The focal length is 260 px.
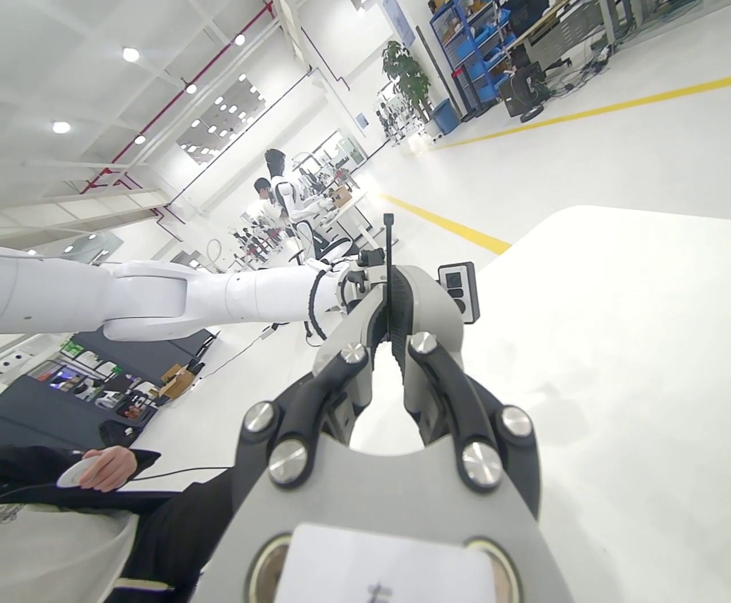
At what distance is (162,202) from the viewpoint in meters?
5.512

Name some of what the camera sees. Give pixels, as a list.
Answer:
- zip tie (388,239)

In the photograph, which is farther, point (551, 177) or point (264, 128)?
point (264, 128)

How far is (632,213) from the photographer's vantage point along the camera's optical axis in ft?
1.341

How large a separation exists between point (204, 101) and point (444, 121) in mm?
4782

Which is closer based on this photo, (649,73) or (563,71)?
(649,73)

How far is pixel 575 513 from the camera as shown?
8.62 inches

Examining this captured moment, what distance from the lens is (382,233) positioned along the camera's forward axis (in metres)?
3.419

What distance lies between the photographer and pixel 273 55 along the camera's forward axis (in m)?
5.100

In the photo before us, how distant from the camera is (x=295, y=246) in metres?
3.179

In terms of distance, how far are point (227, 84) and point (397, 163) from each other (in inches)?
146.69

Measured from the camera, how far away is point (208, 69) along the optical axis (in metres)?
4.722

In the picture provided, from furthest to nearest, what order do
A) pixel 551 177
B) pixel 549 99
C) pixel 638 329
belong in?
pixel 549 99 > pixel 551 177 > pixel 638 329

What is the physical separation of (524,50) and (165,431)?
6375 millimetres

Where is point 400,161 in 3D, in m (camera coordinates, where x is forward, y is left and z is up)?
(5.572, -0.289, 2.638)

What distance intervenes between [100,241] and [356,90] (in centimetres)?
583.8

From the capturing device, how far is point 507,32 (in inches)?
141.93

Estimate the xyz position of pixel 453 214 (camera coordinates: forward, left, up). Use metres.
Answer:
(2.494, -0.650, 0.662)
